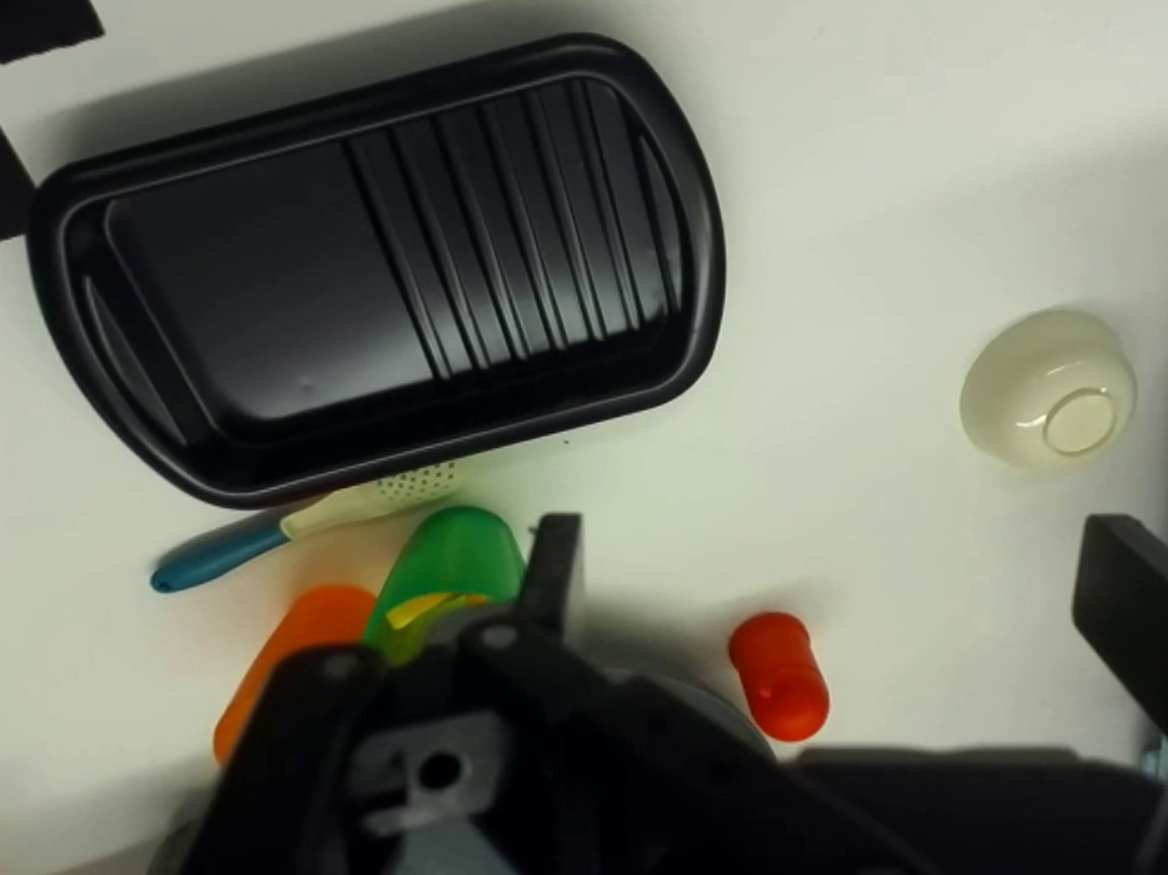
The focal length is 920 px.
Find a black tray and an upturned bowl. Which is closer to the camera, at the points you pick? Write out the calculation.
Black tray: pixel (377, 268), depth ≈ 37.6 cm
Upturned bowl: pixel (1038, 390), depth ≈ 41.5 cm
Compare the depths: 37.6 < 41.5
Answer: black tray
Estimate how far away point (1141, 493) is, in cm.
49.1
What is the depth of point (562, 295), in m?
0.39
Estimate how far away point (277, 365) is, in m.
0.39
